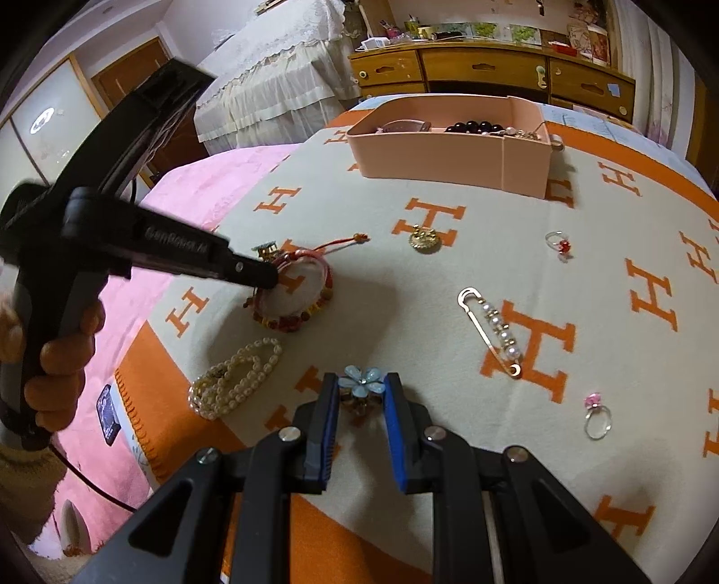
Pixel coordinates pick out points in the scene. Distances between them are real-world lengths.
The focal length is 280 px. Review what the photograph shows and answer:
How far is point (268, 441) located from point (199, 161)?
148.2 cm

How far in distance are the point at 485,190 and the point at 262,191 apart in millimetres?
250

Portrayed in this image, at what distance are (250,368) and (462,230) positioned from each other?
166 millimetres

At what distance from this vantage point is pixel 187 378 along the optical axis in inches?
6.89

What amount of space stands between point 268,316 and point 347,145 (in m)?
0.25

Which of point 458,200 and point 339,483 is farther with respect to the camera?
point 458,200

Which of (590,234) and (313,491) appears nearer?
(313,491)

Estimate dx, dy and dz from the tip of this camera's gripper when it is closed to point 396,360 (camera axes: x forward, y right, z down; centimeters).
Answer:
(0.9, 1.7, -1.0)

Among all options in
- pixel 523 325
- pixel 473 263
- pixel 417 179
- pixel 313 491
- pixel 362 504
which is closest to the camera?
pixel 313 491

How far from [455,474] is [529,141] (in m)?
0.20

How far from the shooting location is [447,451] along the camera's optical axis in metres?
0.07

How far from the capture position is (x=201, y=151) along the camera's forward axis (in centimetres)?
239.7

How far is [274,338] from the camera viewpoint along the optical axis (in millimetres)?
169

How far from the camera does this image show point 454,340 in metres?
0.13

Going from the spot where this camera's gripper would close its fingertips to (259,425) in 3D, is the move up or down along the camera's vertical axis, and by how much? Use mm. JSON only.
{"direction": "down", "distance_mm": 29}

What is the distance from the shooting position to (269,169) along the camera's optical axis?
0.66 m

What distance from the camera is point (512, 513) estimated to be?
0.05m

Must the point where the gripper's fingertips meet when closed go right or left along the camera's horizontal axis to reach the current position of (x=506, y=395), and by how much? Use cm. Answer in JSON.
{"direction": "right", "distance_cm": 6.7}

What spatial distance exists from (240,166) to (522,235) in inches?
35.46

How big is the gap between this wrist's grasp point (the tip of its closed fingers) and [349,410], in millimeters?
15

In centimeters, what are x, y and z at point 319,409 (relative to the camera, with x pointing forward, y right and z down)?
(9.1, -1.4, 3.5)

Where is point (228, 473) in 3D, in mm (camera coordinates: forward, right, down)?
(63, -39, 48)

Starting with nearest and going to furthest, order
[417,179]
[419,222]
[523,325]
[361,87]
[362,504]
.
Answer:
1. [362,504]
2. [523,325]
3. [419,222]
4. [417,179]
5. [361,87]

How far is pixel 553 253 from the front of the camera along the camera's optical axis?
141 mm

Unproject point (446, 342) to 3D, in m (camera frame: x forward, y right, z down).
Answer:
(0.134, 0.044, 0.017)

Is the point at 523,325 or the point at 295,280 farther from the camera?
the point at 295,280

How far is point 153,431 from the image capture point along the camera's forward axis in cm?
15.7
